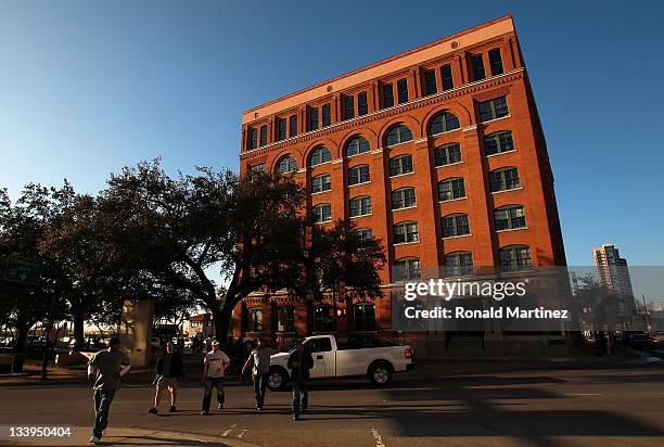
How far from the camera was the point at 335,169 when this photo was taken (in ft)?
138

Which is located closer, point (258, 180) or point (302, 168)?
point (258, 180)

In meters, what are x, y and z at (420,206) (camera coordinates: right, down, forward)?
(7.44, -1.42, 36.75)

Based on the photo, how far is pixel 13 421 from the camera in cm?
945

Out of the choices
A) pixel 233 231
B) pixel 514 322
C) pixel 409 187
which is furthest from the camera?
pixel 409 187

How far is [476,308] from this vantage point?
3300 cm

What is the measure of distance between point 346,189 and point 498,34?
18.4 m

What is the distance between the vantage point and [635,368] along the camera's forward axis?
1975 cm

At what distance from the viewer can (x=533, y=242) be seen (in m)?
31.6

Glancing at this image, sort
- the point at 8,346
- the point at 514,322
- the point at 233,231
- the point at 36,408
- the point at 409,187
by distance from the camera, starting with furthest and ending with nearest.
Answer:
1. the point at 8,346
2. the point at 409,187
3. the point at 514,322
4. the point at 233,231
5. the point at 36,408

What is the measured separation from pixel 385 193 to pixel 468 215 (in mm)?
7555

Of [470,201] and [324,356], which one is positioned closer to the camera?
[324,356]

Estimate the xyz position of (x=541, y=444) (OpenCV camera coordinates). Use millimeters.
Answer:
(3283, 3453, 6828)

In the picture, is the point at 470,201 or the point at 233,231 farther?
the point at 470,201

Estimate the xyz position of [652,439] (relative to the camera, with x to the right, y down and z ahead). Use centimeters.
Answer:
(511, 345, 696)

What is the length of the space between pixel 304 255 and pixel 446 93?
74.7ft

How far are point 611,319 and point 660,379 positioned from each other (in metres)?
52.2

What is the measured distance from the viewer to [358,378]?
1591 centimetres

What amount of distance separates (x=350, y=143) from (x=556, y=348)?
2455 cm

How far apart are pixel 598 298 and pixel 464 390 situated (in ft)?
193

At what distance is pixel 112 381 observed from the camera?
771 cm

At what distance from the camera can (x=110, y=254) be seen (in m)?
19.3

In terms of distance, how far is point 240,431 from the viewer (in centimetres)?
826
